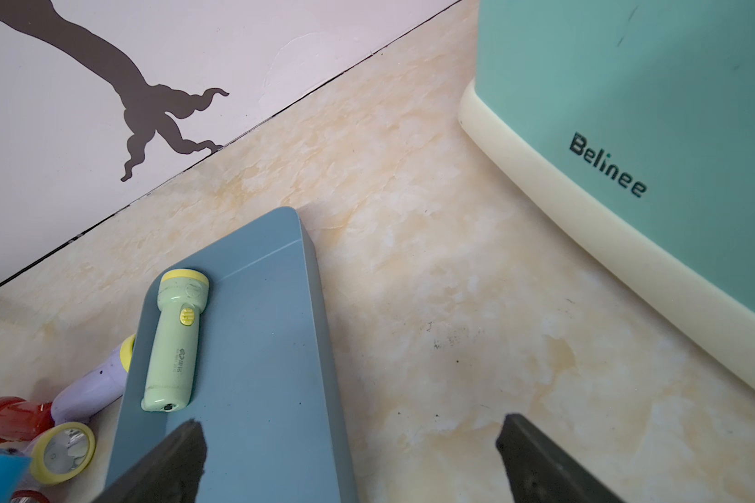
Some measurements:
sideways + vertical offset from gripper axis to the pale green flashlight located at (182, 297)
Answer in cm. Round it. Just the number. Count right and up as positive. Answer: -17, -7
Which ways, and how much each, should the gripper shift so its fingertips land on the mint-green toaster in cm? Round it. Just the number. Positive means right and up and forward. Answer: +12, +9, +9
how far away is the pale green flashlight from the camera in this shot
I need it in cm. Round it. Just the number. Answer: 30
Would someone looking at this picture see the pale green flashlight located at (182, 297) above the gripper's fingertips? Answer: yes
